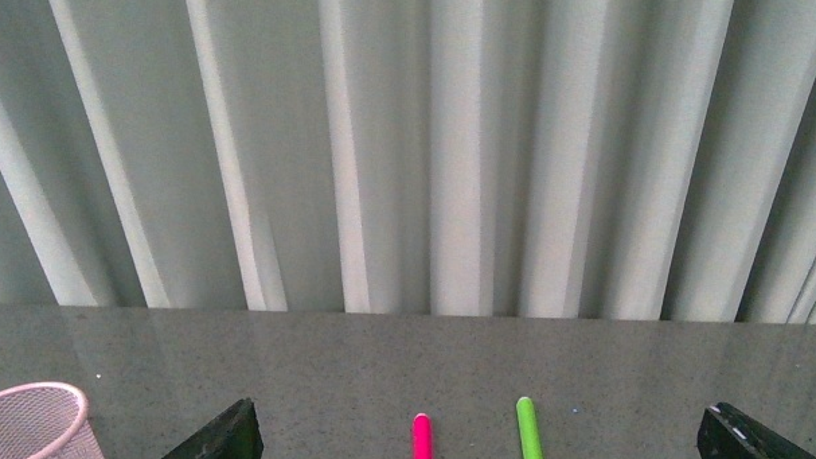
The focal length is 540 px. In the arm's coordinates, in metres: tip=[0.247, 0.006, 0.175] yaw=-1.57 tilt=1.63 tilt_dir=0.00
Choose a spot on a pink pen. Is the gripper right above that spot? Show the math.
Pink pen: pixel (421, 428)
Where the gripper would land: below the image
Error right in the image ≈ -0.022 m
Error up in the image ≈ 0.284 m
Image right, in the arm's axes = (cos(yaw), sin(yaw)) = (cos(-1.57), sin(-1.57)) = (0.001, -1.000)
Image up, in the arm's axes = (-sin(yaw), cos(yaw)) = (1.000, 0.001)
Move = error right · image right + error up · image up = -0.022 · (0.001, -1.000) + 0.284 · (1.000, 0.001) = (0.284, 0.022) m
Target = tip + move = (0.247, 0.006) + (0.284, 0.022) = (0.531, 0.028) m
Length of the move = √(0.284² + 0.022²) = 0.285 m
Lined up (within 0.02 m)? 0.285 ≥ 0.02, so no
